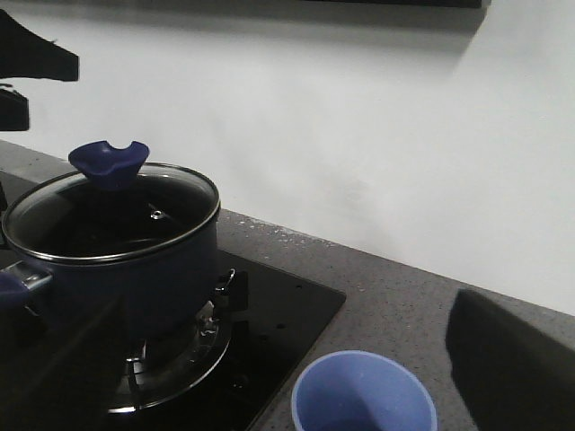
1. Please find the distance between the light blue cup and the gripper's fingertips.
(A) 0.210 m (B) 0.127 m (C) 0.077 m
A
